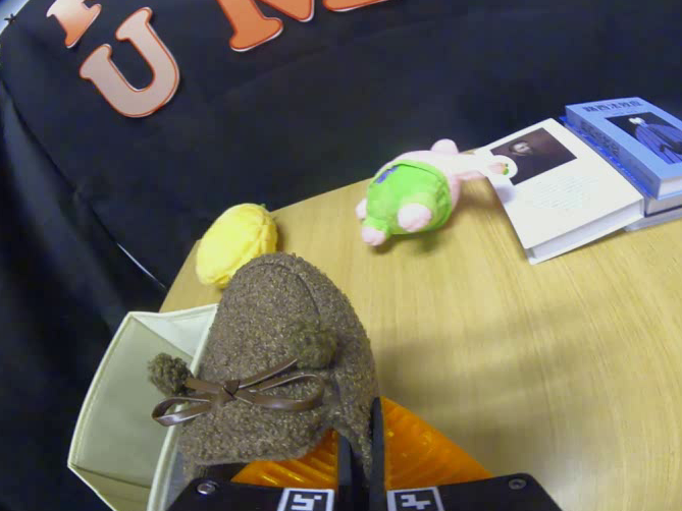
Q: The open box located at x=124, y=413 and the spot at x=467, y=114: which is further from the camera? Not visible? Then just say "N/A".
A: the spot at x=467, y=114
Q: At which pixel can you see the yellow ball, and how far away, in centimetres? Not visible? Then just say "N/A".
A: x=235, y=241, 53.2 centimetres
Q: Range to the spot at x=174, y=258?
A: approx. 105.7 centimetres
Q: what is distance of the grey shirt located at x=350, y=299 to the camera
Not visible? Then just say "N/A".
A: N/A
